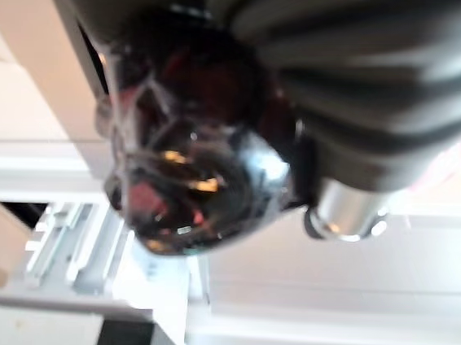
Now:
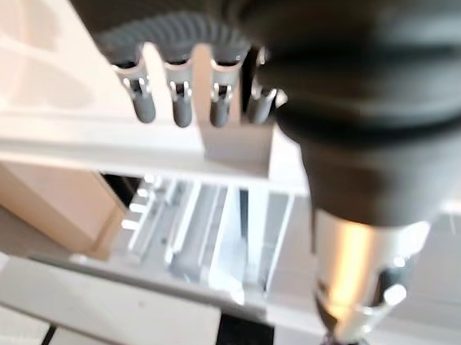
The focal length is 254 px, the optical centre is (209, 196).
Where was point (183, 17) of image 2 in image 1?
moved
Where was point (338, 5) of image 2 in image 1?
on the gripper
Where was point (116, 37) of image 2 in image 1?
moved
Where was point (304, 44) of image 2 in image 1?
on the gripper
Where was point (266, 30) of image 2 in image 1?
on the gripper
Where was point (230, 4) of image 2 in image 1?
on the gripper
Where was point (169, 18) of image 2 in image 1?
moved
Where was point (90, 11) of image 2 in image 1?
on the gripper
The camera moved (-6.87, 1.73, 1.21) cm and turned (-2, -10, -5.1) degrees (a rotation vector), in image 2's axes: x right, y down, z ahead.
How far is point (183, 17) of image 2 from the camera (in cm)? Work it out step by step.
In image 1: it moved, so can't triangulate
Depth ≈ 6.6 cm
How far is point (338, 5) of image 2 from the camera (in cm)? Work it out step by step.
In image 1: it moves with the camera, so can't triangulate
Depth ≈ 4.5 cm
